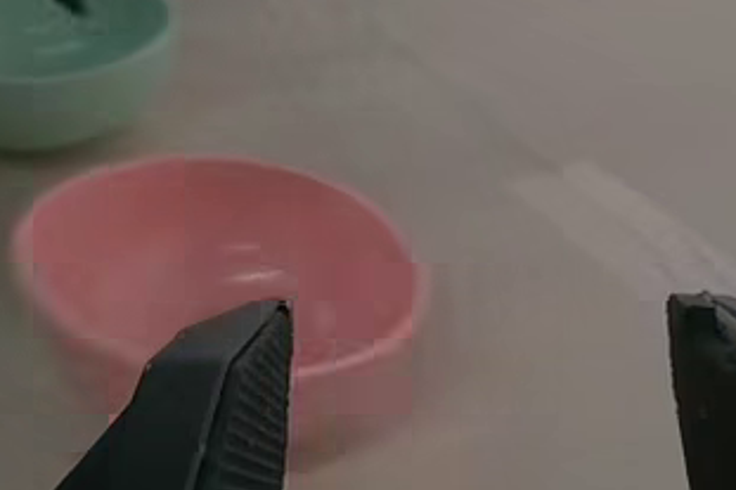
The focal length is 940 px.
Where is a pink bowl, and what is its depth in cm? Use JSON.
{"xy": [136, 249], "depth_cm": 32.8}
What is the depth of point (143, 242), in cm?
33.0
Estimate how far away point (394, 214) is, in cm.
41.5
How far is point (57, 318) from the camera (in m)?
0.260
